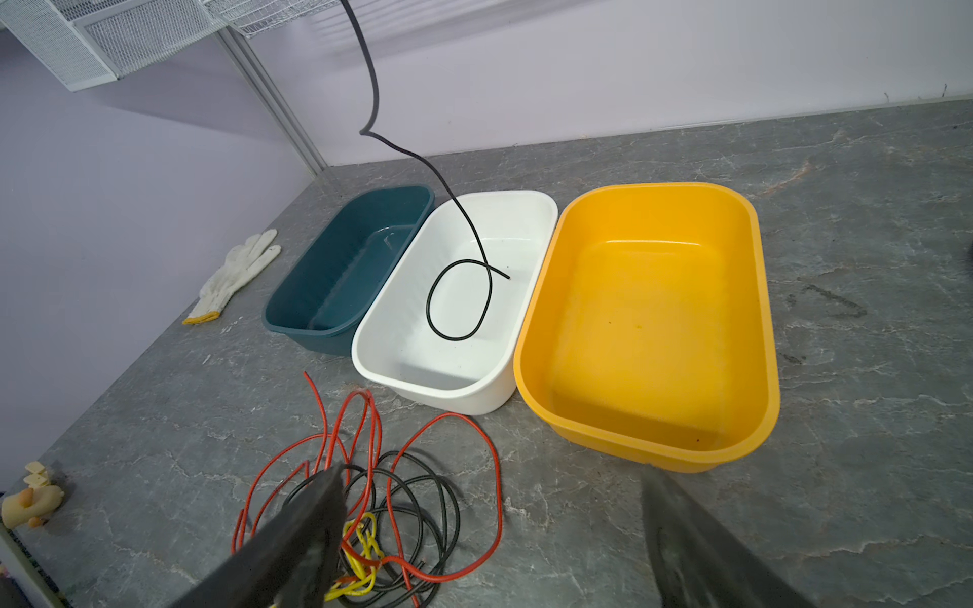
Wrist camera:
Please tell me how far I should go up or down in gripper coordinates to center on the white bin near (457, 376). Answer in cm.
Down 13.7 centimeters
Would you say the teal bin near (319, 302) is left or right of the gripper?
Left
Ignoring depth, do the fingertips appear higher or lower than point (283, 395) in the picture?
Lower
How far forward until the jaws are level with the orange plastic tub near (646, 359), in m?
Approximately 0.176 meters
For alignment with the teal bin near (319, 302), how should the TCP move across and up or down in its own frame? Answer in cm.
Left 23.3 centimeters / down 13.6 centimeters
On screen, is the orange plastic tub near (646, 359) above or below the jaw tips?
Above
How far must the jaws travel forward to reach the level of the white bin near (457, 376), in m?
Approximately 0.208 meters
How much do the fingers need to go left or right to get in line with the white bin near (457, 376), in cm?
Left 3.1 centimeters
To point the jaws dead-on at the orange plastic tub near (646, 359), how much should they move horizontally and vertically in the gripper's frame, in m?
Right 0.137 meters / down 0.094 meters
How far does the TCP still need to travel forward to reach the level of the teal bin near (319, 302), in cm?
Approximately 35.3 centimeters
